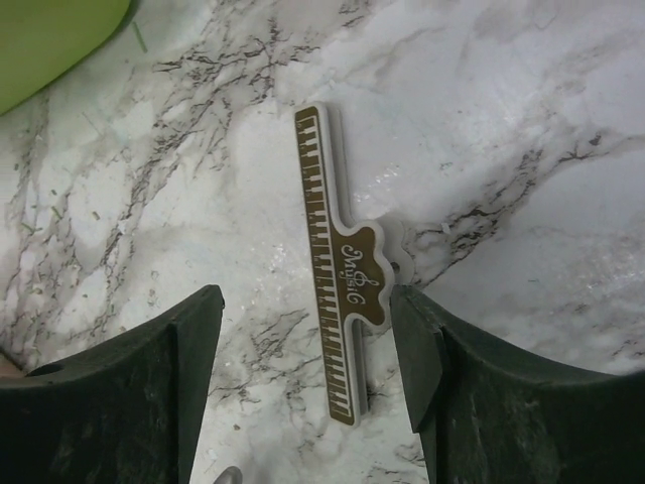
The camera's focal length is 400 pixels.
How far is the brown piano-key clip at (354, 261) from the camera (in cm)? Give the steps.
Real size ≈ 4.3 cm
Opposite edges: (312, 266), (407, 255)
Apparent size = √((407 - 312)² + (266 - 255)²) = 96 px
Distance = focal length · real size / apparent size = 400 · 4.3 / 96 = 17.9 cm
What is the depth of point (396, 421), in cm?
18.6
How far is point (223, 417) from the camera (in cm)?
23.0
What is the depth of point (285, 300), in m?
0.201
